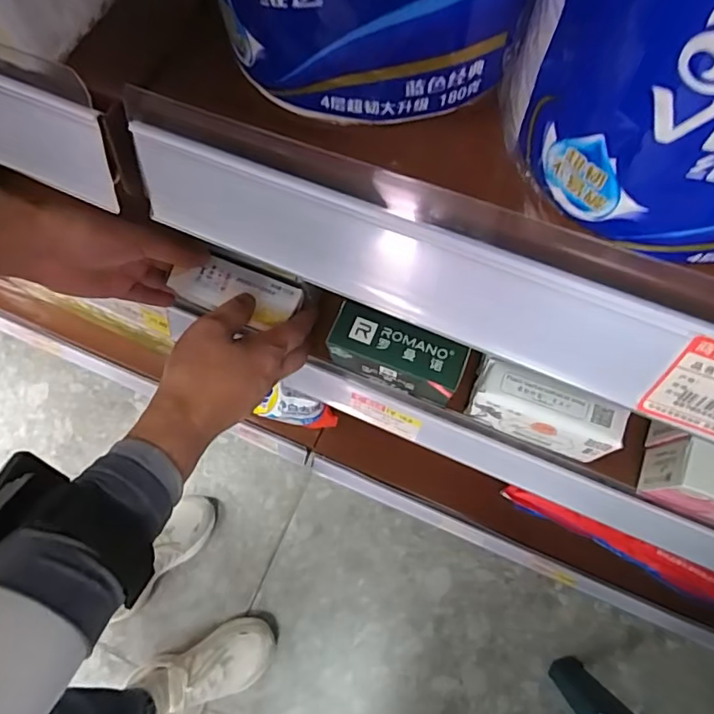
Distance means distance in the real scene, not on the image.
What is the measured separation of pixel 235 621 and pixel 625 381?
842mm

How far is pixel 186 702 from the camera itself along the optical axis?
77.0cm

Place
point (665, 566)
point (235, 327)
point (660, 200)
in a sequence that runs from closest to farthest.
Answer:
1. point (660, 200)
2. point (235, 327)
3. point (665, 566)

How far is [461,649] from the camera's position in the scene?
33.54 inches

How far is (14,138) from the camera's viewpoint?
217 millimetres

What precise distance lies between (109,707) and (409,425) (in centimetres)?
56.1

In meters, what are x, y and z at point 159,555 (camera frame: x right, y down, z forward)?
(-0.316, 0.318, 0.849)

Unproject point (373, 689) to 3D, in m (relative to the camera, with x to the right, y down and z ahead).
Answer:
(0.026, 0.530, 0.844)

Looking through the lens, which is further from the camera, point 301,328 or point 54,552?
point 301,328

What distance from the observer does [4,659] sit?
19.8 cm

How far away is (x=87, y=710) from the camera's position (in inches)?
25.17

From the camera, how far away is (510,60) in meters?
0.174

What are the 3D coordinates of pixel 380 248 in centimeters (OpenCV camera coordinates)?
(0.8, -3.7, 17.9)

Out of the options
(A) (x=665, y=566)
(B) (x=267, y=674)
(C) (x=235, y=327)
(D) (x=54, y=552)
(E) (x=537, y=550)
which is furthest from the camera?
(B) (x=267, y=674)

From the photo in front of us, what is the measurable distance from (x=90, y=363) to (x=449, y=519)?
0.617 meters

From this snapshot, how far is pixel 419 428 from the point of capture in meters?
0.446

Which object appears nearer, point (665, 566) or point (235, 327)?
point (235, 327)

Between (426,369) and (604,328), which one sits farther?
(426,369)

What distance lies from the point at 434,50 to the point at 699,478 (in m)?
0.318

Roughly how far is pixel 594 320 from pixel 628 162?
49mm

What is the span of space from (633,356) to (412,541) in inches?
31.15

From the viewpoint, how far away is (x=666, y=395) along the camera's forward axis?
0.173 metres

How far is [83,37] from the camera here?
20.1cm
